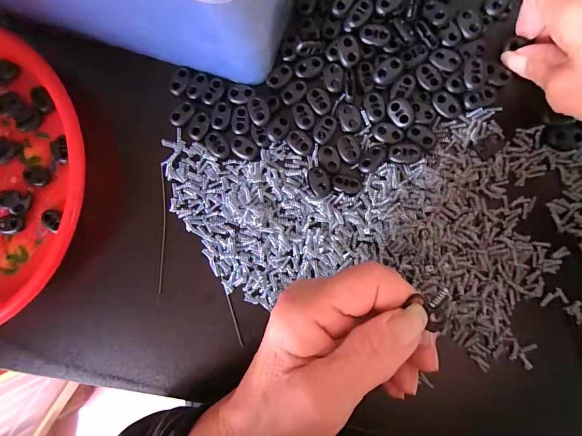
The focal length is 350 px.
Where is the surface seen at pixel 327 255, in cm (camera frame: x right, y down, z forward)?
(2.5, 2.6, 24.5)

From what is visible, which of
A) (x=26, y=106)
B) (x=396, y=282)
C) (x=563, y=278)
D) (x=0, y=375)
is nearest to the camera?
(x=396, y=282)

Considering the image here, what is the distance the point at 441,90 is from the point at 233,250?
0.604ft

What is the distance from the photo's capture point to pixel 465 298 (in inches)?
9.38

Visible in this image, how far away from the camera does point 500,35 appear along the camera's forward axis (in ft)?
0.825

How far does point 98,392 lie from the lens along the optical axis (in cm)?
104.9

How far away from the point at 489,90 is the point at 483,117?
1.8cm

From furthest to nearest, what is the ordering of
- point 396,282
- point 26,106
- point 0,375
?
point 0,375
point 26,106
point 396,282

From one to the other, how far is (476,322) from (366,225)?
0.096 meters

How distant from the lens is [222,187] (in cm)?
25.8

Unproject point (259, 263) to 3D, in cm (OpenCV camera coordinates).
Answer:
(-2.3, 3.3, 25.2)

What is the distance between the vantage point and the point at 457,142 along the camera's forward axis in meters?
0.247

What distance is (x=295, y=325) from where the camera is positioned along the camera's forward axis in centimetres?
15.8

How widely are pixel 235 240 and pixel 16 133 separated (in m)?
0.195

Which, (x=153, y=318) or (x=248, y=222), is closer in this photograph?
(x=248, y=222)

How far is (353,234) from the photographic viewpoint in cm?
24.8

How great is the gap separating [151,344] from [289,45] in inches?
10.83

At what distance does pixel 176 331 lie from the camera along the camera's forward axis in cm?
32.8

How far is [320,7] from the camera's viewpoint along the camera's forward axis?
25.9 cm

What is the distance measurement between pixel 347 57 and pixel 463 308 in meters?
0.188

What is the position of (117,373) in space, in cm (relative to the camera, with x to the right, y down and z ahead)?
(-14.2, 12.7, 28.3)

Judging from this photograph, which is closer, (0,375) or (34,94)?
(34,94)

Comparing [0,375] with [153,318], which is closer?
[153,318]
